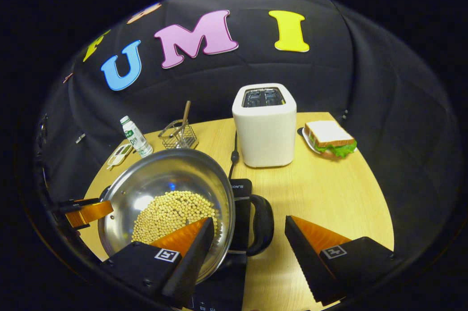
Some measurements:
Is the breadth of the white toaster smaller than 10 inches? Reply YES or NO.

YES.

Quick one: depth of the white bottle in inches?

15.8 inches.

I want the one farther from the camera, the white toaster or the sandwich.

The sandwich.

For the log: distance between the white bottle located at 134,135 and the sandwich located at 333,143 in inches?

25.1 inches.

